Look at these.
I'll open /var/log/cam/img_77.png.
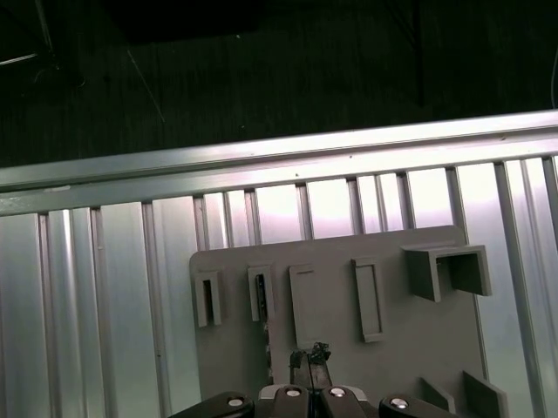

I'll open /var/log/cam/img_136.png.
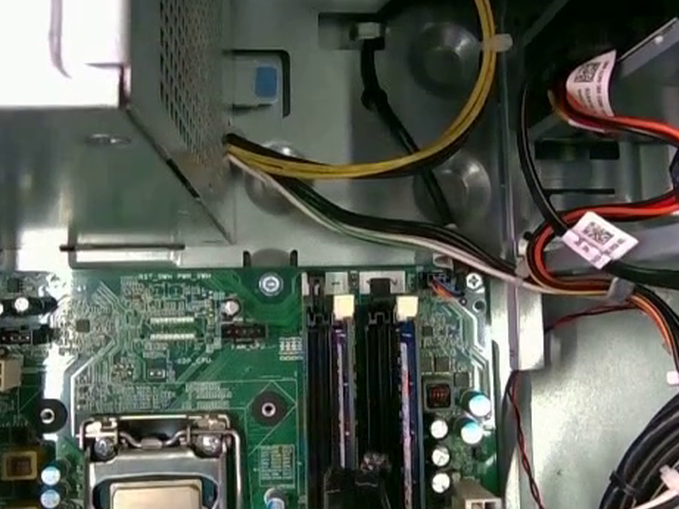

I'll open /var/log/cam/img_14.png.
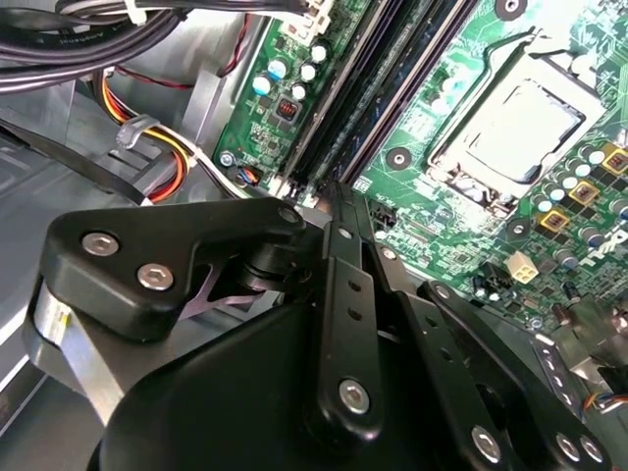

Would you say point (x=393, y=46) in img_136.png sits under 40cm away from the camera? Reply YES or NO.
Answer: YES
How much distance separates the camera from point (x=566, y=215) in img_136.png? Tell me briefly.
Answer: Measured from the camera, point (x=566, y=215) in img_136.png is 18cm away.
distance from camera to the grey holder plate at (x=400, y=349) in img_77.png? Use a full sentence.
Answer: In camera coordinates, the grey holder plate at (x=400, y=349) in img_77.png has a depth of 25cm.
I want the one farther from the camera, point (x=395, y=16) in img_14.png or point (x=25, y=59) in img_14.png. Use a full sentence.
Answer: Between point (x=25, y=59) in img_14.png and point (x=395, y=16) in img_14.png, the one that lies farther from the camera is point (x=395, y=16) in img_14.png.
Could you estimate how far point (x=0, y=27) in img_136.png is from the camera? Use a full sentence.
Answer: From where the picture was taken, point (x=0, y=27) in img_136.png is about 6cm away.
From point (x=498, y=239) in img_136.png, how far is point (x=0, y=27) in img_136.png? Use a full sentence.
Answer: The Euclidean distance from point (x=498, y=239) in img_136.png to point (x=0, y=27) in img_136.png measures 19cm.
